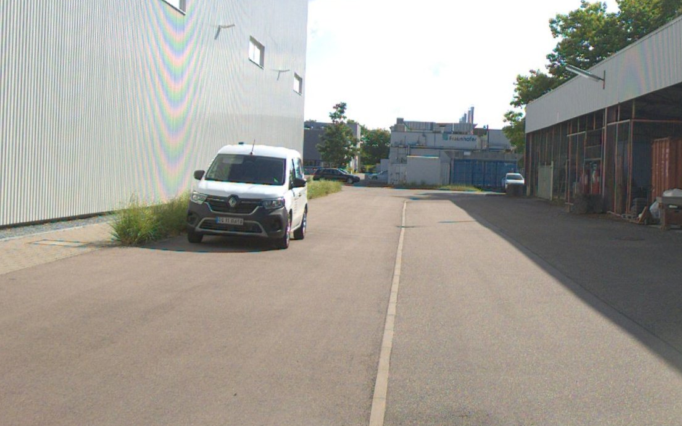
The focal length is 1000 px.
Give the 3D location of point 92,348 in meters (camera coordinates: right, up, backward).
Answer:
(-1.99, -1.03, -8.32)

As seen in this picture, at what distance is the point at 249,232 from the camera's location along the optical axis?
1764 cm

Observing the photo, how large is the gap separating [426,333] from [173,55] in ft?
69.3

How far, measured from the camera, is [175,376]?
294 inches

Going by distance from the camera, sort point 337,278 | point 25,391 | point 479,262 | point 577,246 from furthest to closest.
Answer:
point 577,246, point 479,262, point 337,278, point 25,391

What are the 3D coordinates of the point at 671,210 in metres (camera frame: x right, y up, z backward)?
(9.08, 0.07, -26.67)

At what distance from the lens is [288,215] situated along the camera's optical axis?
1809 centimetres

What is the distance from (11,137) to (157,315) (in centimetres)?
903

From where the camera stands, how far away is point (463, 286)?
1344 centimetres

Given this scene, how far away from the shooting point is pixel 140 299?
444 inches

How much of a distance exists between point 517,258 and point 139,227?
6.49 m

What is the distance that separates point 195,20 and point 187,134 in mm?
3553

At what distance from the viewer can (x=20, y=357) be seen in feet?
25.6

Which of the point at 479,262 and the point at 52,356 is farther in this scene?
the point at 479,262

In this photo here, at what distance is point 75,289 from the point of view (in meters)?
11.7

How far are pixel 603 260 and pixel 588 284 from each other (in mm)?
3920

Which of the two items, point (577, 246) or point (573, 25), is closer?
point (577, 246)

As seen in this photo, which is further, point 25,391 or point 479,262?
point 479,262

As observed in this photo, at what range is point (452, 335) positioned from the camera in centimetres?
955

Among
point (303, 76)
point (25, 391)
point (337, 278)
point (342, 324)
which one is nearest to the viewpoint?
point (25, 391)

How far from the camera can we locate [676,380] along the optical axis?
724 centimetres

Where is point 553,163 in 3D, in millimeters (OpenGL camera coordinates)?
(11529, 2535, -53137)

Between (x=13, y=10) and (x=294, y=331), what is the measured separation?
34.6 feet
